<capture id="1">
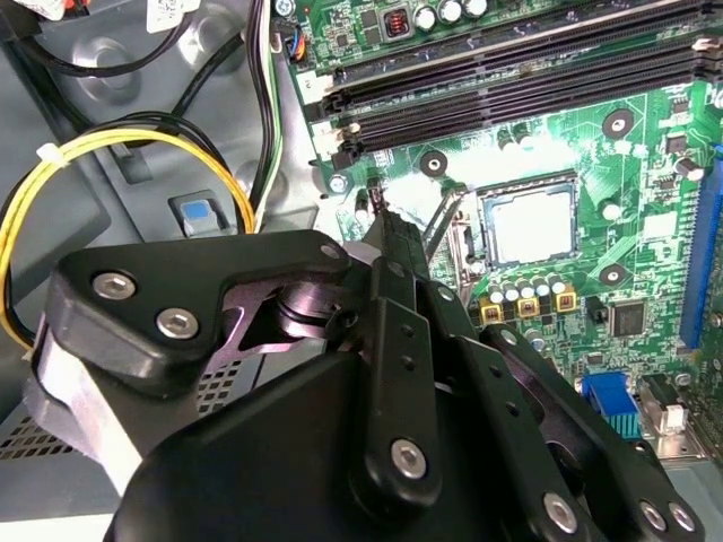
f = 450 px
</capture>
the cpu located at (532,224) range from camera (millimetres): 199
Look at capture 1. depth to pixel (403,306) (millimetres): 108
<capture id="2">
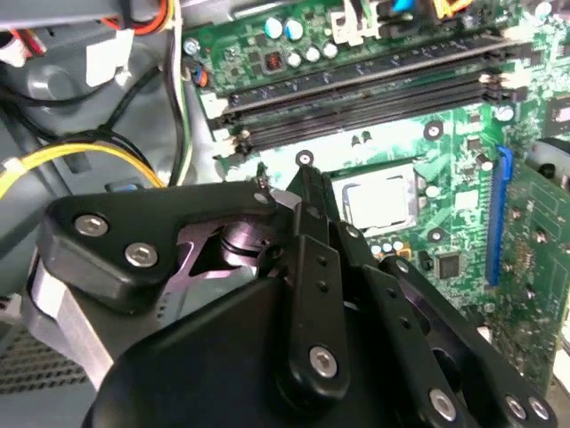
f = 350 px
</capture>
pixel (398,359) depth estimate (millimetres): 73
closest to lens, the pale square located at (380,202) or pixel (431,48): pixel (431,48)
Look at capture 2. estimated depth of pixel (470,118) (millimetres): 196
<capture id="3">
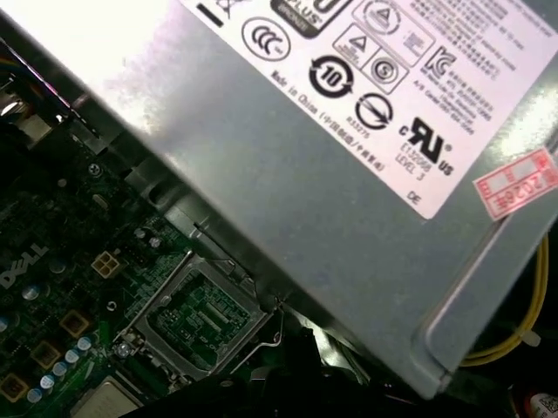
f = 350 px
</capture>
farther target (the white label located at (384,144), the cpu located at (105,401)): cpu
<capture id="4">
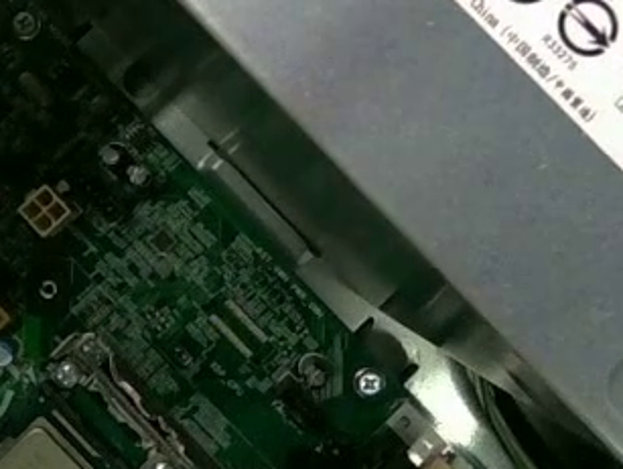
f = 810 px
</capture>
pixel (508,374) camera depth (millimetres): 96
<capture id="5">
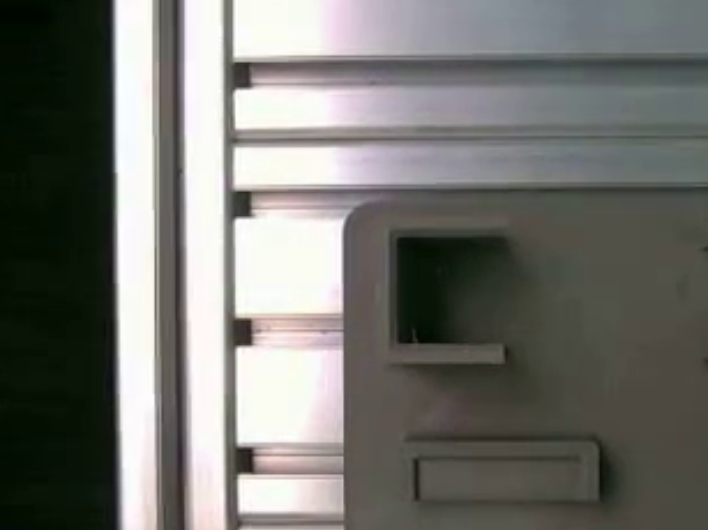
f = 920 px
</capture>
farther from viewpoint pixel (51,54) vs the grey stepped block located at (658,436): pixel (51,54)
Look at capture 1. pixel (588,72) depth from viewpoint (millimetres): 167
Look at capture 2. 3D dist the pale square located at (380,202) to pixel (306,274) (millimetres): 147
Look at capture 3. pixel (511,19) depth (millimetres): 57
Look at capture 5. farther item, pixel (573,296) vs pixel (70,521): pixel (70,521)
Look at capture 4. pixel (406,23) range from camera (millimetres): 75
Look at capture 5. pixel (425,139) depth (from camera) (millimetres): 288
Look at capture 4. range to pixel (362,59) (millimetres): 75
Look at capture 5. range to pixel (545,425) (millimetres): 269
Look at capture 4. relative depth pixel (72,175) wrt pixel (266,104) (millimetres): 130
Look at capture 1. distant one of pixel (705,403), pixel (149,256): pixel (705,403)
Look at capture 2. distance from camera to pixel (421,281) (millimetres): 116
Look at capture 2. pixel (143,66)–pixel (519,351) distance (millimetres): 294
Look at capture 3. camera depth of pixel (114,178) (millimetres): 182
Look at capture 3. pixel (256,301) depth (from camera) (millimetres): 158
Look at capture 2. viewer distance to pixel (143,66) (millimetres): 193
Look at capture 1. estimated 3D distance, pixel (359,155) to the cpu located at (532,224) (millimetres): 83
